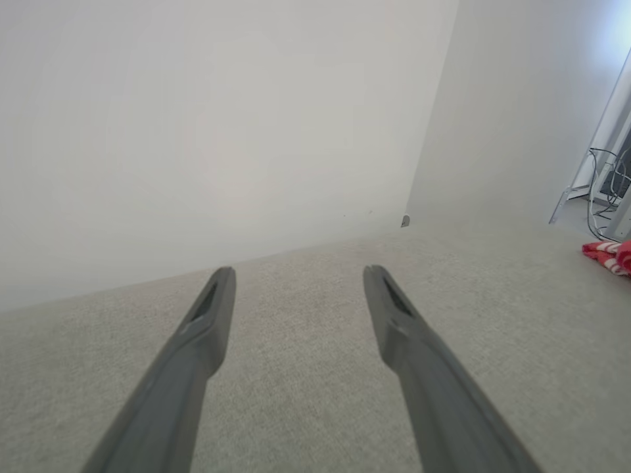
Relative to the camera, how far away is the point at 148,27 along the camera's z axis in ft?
1.028

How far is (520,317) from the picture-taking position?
279mm

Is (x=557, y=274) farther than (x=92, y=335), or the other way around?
(x=557, y=274)

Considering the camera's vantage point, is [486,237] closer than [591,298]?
No

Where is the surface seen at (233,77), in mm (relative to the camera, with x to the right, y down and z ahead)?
(-103, -202, 389)

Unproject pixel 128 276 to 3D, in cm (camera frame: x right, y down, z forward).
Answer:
(-25.7, 5.5, 42.4)

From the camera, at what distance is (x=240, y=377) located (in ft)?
0.650

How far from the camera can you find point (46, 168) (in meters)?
0.325

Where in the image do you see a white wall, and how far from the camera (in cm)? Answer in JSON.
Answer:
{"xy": [143, 131], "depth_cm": 36.3}

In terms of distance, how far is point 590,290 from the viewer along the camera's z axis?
337 mm

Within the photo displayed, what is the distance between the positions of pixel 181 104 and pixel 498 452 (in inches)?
16.54

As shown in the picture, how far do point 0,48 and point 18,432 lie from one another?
32.5cm

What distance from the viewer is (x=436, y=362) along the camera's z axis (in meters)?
0.069

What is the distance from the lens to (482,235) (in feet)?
1.474

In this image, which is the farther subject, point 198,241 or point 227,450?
point 198,241

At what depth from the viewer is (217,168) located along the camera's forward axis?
43.4 cm

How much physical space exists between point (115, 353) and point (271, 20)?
395 millimetres

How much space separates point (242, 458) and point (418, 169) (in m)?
0.616
